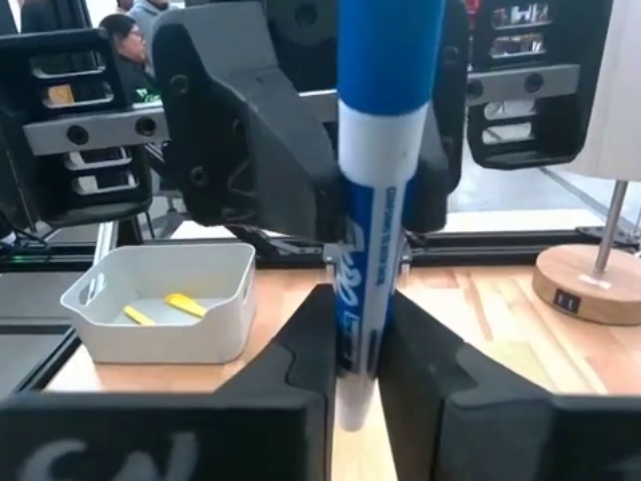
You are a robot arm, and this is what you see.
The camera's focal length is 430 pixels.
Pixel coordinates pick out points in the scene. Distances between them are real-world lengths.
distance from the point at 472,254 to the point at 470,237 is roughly 2.2 inches
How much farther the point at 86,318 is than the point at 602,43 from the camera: 12.8 inches.
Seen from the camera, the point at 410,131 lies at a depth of 2.3 inches.
